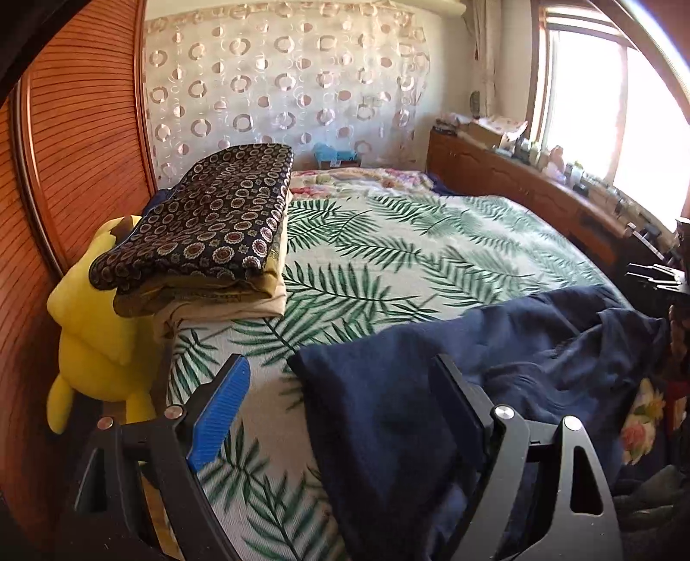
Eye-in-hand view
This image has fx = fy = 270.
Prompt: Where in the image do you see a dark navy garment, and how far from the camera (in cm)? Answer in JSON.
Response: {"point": [394, 392], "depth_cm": 17.1}

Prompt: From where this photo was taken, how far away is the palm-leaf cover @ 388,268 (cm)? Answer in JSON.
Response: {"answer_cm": 29.7}

